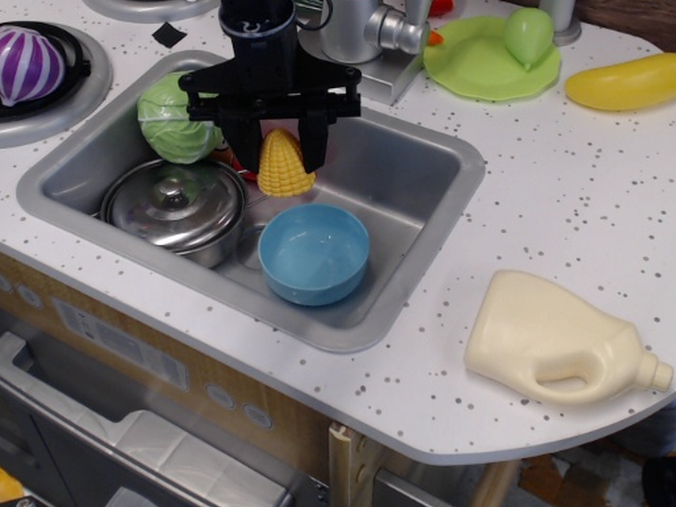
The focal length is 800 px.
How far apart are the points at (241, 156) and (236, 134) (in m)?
0.02
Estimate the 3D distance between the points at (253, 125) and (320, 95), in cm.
5.8
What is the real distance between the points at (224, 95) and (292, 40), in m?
0.05
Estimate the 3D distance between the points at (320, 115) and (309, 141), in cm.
2.2
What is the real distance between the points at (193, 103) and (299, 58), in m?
0.07
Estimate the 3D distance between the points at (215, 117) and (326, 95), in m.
0.07
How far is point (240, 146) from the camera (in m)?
0.47
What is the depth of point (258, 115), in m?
0.46
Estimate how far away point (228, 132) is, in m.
0.46
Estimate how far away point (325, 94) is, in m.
0.45
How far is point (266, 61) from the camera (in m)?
0.42
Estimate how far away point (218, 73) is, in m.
0.45
